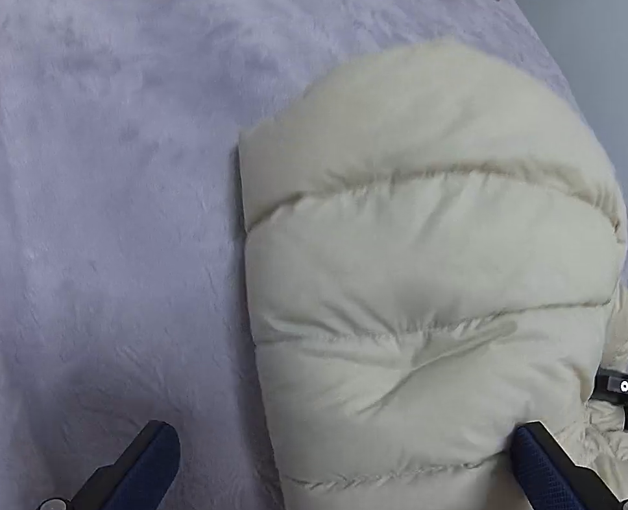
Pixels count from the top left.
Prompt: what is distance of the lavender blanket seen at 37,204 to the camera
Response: 12.5 cm

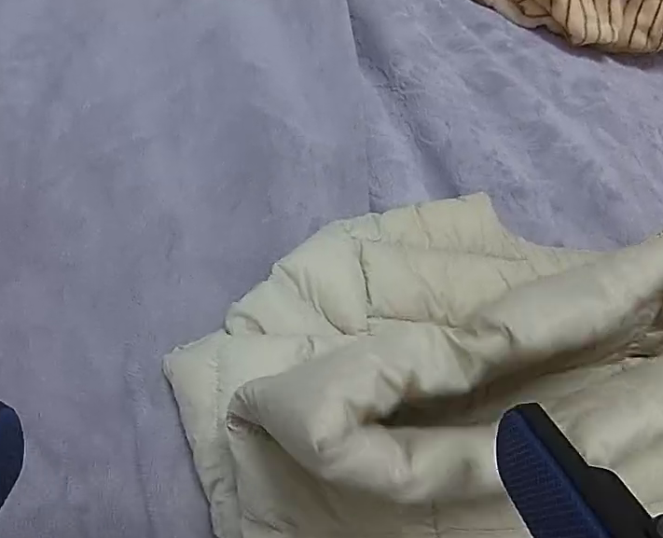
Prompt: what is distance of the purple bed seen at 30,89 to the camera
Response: 32.4 cm

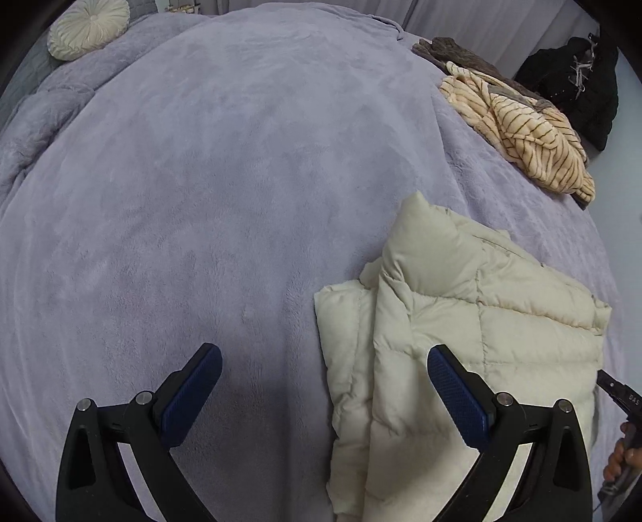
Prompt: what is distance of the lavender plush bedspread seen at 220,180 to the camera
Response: 17.6 cm

